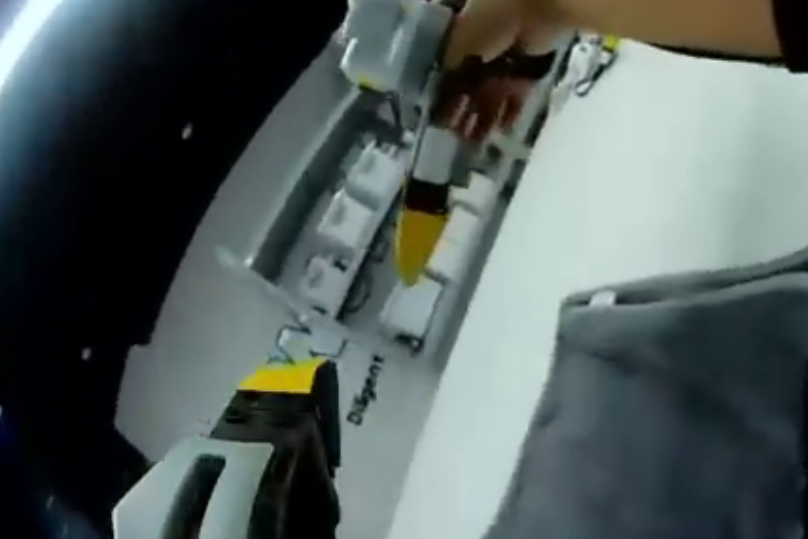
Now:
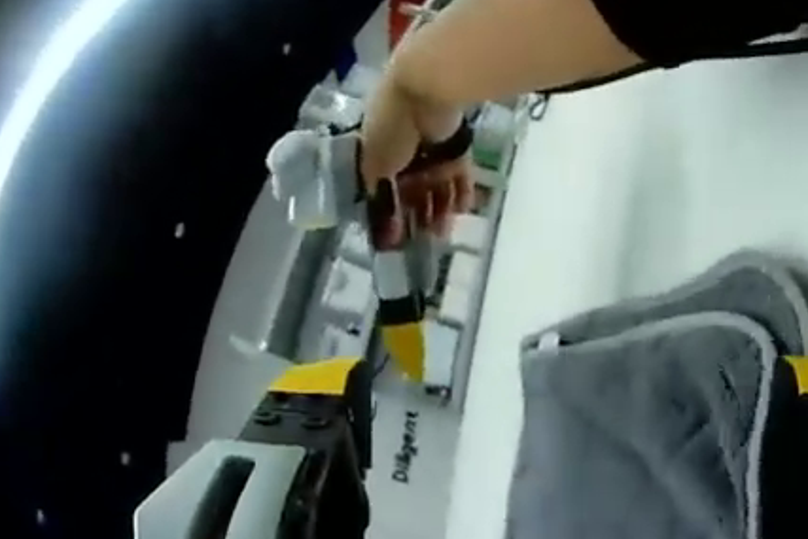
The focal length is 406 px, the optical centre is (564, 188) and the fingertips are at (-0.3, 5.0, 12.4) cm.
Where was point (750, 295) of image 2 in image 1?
out of view
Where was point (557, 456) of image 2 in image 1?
[598, 410]
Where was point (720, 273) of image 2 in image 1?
[804, 255]
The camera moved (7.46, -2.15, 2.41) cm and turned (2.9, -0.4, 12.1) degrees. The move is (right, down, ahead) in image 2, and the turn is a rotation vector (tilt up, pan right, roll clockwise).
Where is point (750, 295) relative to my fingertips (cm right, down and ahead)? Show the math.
Same point in image 1: out of view, so can't triangulate
Estimated depth ≈ 14.6 cm
Right of the camera ≈ 7.4 cm
Down from the camera ≈ 4.3 cm
From the fingertips = (right, down, depth) - fingertips = (7.4, 4.3, 14.6) - (-0.3, 5.0, 12.4) = (7.7, -0.7, 2.2) cm
Between the fingers? no
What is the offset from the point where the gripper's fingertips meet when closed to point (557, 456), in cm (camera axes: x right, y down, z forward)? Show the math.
Same point in image 1: (598, 410)
Lens distortion: too large to triangulate
Estimated depth ≈ 27.0 cm
Right of the camera ≈ -0.6 cm
Down from the camera ≈ 21.3 cm
From the fingertips = (right, down, depth) - fingertips = (-0.6, 21.3, 27.0) - (-0.3, 5.0, 12.4) = (-0.3, 16.3, 14.6) cm
Between the fingers? no
